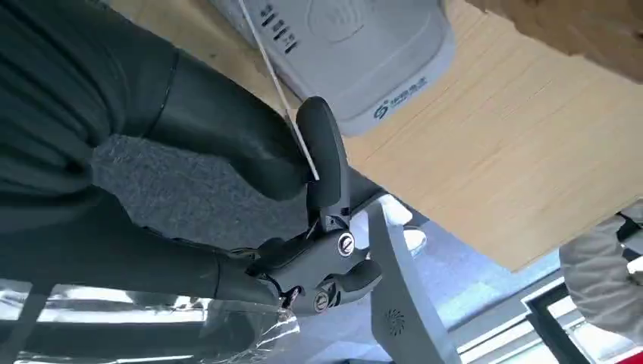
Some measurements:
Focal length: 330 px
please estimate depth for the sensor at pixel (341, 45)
Somewhere near 160 mm.
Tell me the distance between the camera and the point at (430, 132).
257 mm.
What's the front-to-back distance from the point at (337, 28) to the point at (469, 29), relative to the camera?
Around 49 mm deeper.
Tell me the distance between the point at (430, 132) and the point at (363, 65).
Roughly 109 mm in a straight line.
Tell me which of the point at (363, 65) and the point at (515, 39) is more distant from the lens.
It's the point at (515, 39).
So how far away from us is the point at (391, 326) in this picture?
It's 1193 mm away.
